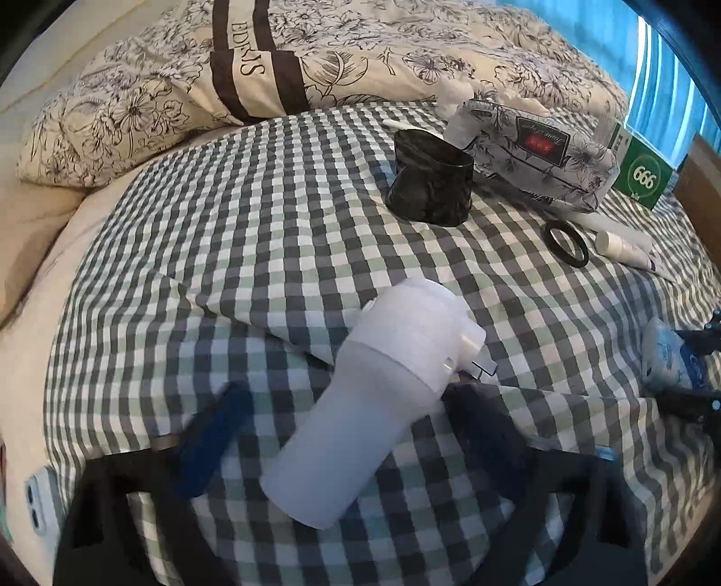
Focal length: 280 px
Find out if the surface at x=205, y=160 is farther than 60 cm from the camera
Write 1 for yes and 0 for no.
0

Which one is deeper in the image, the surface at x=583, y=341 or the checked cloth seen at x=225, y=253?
The checked cloth seen at x=225, y=253, it's more distant.

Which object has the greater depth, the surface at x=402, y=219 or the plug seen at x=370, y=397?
The surface at x=402, y=219 is the farther one.

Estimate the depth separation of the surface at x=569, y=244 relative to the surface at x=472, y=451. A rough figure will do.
Estimated 5 cm.

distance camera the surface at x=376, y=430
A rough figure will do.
Its depth is about 8 cm.

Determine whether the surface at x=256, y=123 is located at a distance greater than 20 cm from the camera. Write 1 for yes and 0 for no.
1

